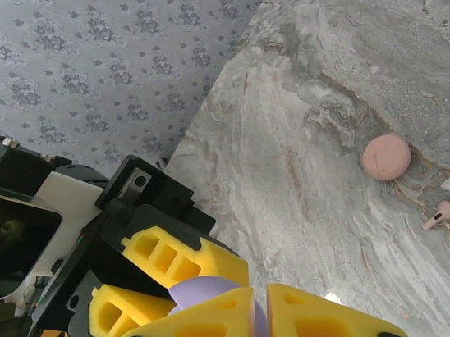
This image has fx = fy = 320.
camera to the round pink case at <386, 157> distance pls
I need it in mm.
Approximately 328 millimeters.
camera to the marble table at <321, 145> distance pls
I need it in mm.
Approximately 423 millimeters.
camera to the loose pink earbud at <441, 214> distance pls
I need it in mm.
Approximately 282 millimeters.
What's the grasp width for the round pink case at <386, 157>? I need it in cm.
Approximately 5 centimeters.
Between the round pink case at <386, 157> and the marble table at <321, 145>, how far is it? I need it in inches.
Approximately 4 inches.
